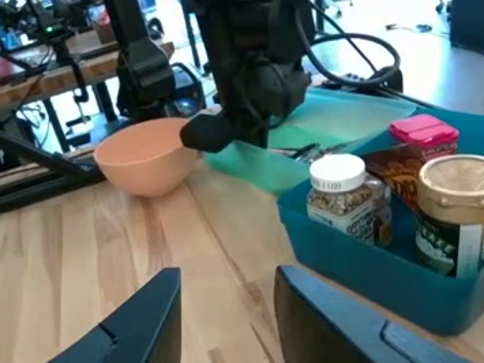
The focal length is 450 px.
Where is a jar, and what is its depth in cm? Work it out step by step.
Location: (340, 195)
Edges: (340, 154), (340, 231)
Size in the image = 231 - 154 = 77 px
Actual size: about 6.5 cm
Distance = focal length * actual size / size in the image = 450 * 6.5 / 77 = 38.0 cm
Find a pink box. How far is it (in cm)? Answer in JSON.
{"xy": [421, 130], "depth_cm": 44.3}
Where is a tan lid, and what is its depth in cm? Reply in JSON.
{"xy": [464, 182], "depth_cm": 31.2}
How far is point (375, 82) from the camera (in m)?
0.72
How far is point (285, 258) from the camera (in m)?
0.46
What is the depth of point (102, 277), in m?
0.50
